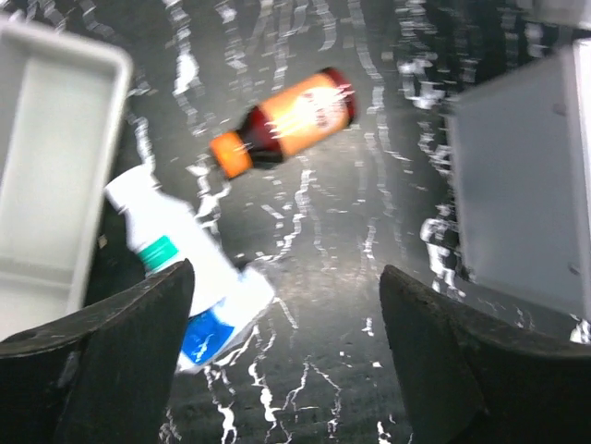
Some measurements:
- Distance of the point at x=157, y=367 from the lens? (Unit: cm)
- Roughly 10.6 centimetres.
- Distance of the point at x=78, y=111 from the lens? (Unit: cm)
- Roughly 24.5 centimetres.
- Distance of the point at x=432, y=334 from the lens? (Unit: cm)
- Roughly 8.9 centimetres.
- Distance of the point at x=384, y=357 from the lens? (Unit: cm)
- Roughly 30.9 centimetres.
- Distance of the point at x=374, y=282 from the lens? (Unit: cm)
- Roughly 30.1 centimetres.
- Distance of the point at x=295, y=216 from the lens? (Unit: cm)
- Roughly 28.3 centimetres.
